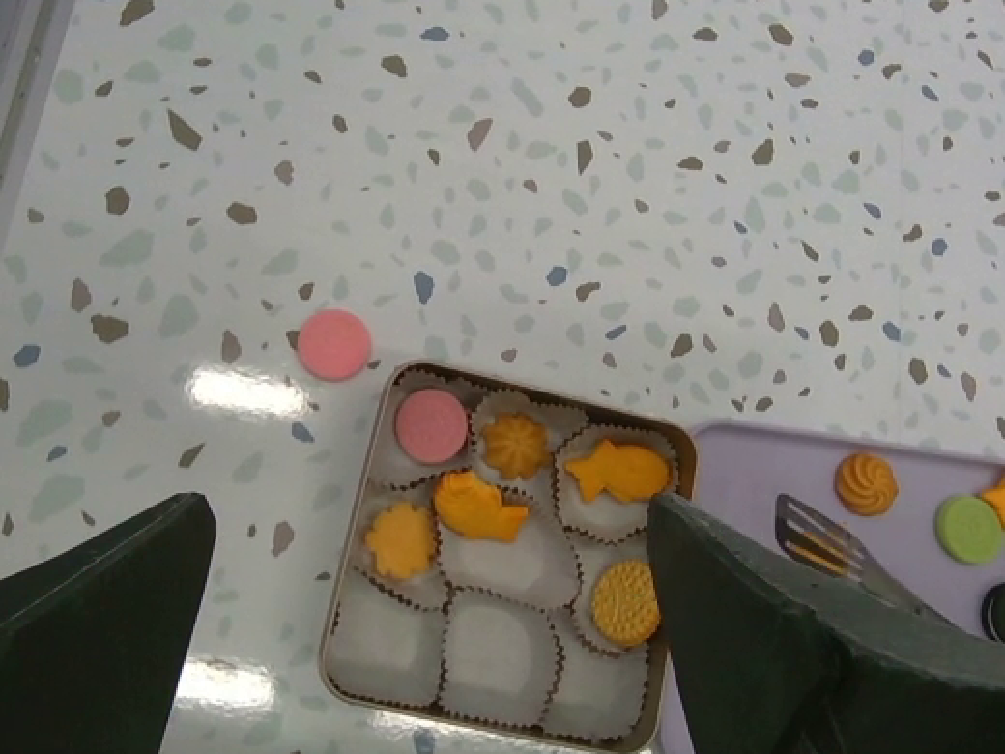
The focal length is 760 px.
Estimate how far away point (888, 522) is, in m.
0.497
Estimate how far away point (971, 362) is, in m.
0.535
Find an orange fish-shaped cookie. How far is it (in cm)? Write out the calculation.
Pixel: (631, 472)
Endpoints: (567, 470), (671, 470)
Size in the image = 671 - 567 = 104 px
Physical size ≈ 6.3 cm
Distance from the camera = focal length · physical size / size in the image = 760 · 6.3 / 104 = 46.0 cm
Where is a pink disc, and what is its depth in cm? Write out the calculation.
Pixel: (431, 426)
Endpoints: (430, 389), (430, 463)
Size in the image = 463 - 389 = 74 px
Physical size ≈ 4.3 cm
Distance from the camera = focal length · physical size / size in the image = 760 · 4.3 / 74 = 44.2 cm
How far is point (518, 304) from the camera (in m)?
0.491
